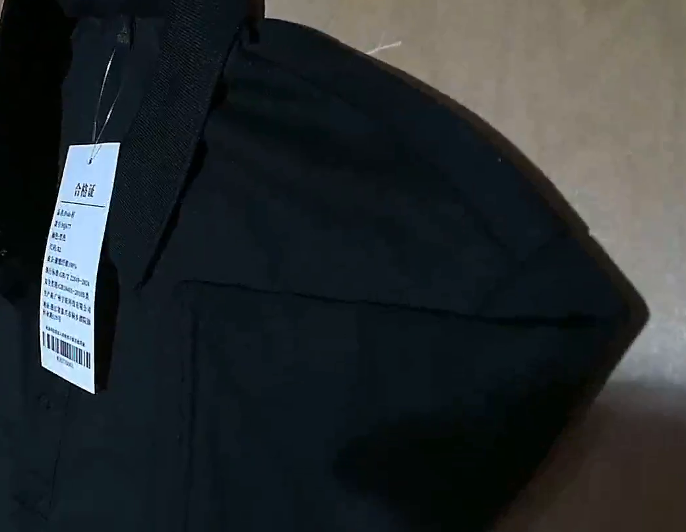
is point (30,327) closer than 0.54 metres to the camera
Yes.

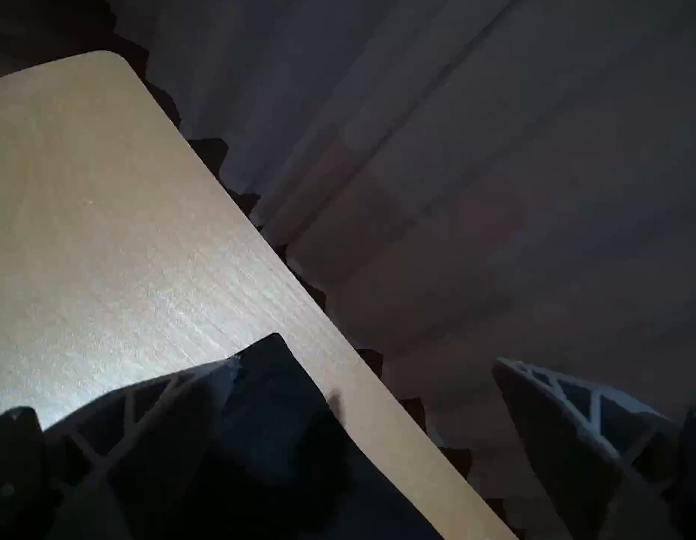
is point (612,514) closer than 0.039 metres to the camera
No.

